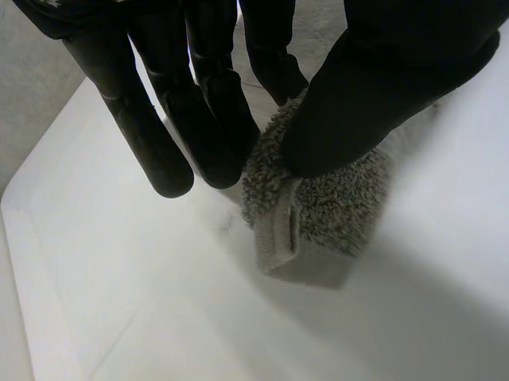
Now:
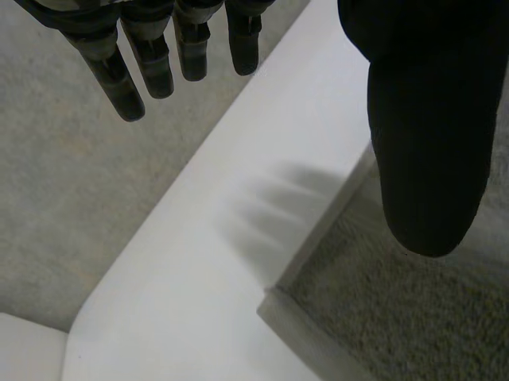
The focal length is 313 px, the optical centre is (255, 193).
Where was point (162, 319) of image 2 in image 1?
[81, 167]
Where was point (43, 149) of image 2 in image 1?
out of view
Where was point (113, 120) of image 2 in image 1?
[18, 21]
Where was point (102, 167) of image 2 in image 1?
[13, 64]
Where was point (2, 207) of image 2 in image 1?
out of view
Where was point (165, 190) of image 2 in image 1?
[74, 89]
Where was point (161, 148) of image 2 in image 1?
[68, 52]
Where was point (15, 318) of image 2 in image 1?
out of view
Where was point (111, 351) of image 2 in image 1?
[45, 195]
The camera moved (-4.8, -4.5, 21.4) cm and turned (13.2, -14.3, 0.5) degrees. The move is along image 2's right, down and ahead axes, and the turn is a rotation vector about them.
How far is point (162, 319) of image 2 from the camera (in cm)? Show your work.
In image 1: (81, 167)
Lens distortion: small
Without the rotation = (81, 167) rotated by (-13.2, 14.3, -0.5) degrees = (172, 240)
Disparity in y = 240 - 319 = -79 px
Pixels from centre = 240 - 193 = 47 px
Depth = (focal length * move down - pixels from centre * move ahead) / disparity = (313 * (-4.5) - 47 * 21.4) / (-79) = (-1408.5 - 1005.8) / (-79) = -2414.3 / (-79) = 30.6 cm
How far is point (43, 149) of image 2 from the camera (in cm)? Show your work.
In image 1: out of view, so can't triangulate
Estimated depth: about 43.9 cm
